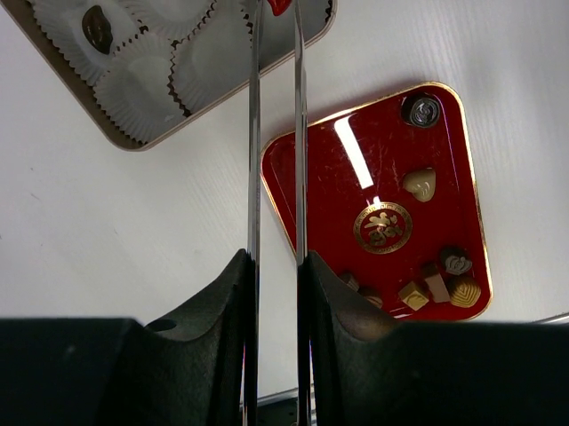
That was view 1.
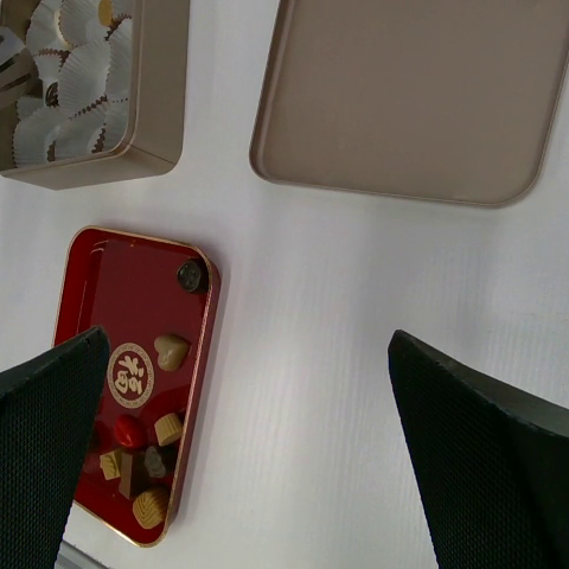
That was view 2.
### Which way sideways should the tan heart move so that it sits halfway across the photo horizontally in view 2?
right

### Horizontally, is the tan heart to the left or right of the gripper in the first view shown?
right

